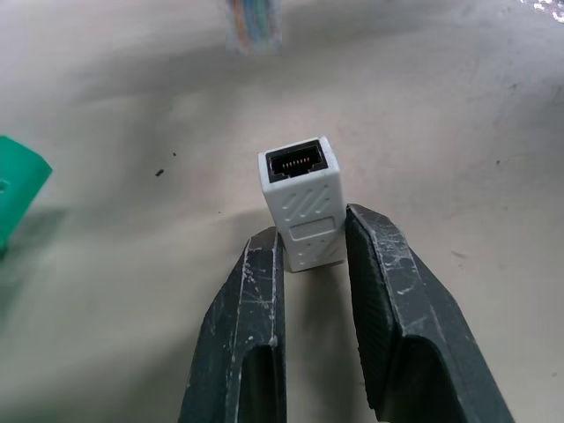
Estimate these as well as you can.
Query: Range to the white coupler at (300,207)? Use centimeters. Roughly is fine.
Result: 9 cm
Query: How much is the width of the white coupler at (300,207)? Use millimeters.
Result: 18 mm
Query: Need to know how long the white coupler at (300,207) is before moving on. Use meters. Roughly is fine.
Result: 0.04 m
